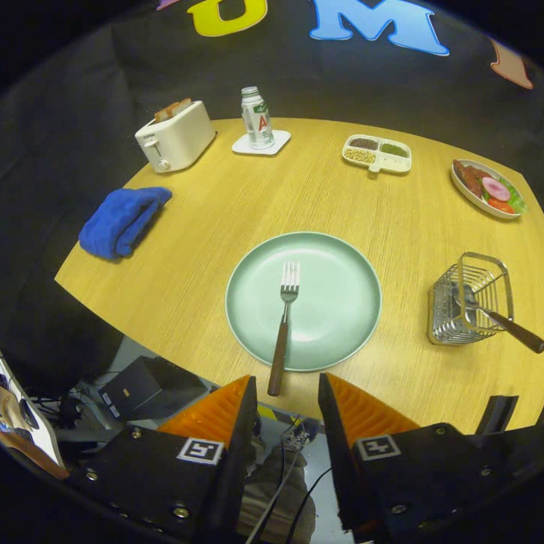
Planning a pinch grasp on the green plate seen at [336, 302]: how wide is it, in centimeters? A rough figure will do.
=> 21 centimeters
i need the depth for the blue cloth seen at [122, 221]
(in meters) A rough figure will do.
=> 0.39 meters
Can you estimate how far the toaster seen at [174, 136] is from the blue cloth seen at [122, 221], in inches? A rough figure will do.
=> 11 inches
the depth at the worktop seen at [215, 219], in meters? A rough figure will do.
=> 0.44 meters
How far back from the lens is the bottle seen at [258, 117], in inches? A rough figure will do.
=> 18 inches
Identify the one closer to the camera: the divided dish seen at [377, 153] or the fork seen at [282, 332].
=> the fork
